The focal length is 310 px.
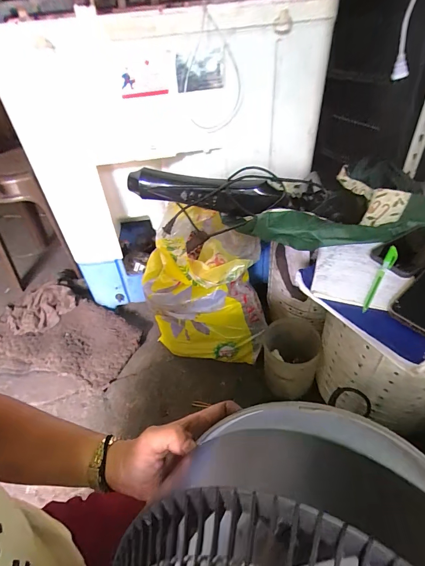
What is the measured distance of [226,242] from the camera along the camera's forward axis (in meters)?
0.725

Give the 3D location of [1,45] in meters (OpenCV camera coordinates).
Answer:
(-0.374, -0.421, 0.557)

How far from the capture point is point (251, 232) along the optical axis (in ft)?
2.047

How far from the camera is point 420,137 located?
2.159ft

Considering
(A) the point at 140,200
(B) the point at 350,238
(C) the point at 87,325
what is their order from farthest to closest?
(C) the point at 87,325, (A) the point at 140,200, (B) the point at 350,238

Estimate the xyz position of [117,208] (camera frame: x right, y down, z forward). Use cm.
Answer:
(-28.4, -22.1, 93.6)

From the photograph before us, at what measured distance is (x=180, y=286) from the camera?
694mm

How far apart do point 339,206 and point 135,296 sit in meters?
0.662

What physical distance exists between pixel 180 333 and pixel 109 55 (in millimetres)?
625

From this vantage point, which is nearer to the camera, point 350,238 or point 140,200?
point 350,238

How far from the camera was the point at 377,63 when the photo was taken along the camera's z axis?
0.730 m

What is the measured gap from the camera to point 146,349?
975mm

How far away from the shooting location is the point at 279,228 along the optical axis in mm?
580

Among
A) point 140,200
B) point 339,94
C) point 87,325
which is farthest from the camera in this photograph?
point 87,325

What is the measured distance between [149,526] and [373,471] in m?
0.147

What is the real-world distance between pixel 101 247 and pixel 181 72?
1.631 feet

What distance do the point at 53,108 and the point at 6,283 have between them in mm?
773

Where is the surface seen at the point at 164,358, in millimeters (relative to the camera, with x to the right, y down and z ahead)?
(-144, 227, 942)

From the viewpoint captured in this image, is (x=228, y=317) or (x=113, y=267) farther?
(x=113, y=267)

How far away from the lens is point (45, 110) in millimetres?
679

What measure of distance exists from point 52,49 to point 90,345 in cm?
74.4

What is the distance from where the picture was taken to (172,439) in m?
0.272

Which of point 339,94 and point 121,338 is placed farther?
point 121,338
